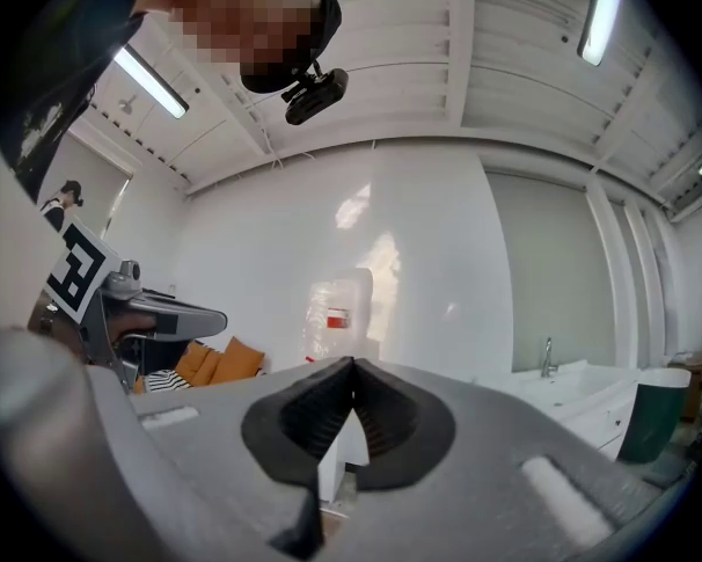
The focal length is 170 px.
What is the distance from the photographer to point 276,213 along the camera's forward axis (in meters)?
1.548

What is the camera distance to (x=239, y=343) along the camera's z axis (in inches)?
48.88

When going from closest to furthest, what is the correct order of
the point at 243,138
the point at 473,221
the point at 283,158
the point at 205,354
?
the point at 473,221 → the point at 205,354 → the point at 243,138 → the point at 283,158

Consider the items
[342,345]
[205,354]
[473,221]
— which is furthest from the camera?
[205,354]

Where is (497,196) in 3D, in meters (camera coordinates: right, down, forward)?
(1.321, -0.752, 1.203)

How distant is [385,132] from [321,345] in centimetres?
180.1

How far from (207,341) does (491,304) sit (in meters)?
2.389

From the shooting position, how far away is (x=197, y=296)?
1608mm

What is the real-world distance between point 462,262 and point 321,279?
0.978 meters

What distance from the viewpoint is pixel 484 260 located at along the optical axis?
99.3cm

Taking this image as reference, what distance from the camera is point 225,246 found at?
5.414 ft

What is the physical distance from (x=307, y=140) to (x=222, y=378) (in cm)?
230.5

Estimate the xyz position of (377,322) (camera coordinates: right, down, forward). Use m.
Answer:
(0.165, 0.265, 1.089)

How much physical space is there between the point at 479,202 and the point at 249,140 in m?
2.236

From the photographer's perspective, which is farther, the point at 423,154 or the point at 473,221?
the point at 423,154

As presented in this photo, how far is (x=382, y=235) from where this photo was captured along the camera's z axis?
1218 mm

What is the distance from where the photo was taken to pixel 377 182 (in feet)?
4.417

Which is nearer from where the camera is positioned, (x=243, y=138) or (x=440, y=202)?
(x=440, y=202)

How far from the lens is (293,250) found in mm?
1382

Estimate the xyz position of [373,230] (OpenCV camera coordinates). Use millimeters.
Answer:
(166, -374, 1246)

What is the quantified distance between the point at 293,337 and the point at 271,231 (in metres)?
0.971

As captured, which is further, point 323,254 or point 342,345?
point 323,254

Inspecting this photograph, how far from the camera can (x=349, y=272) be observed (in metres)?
1.215
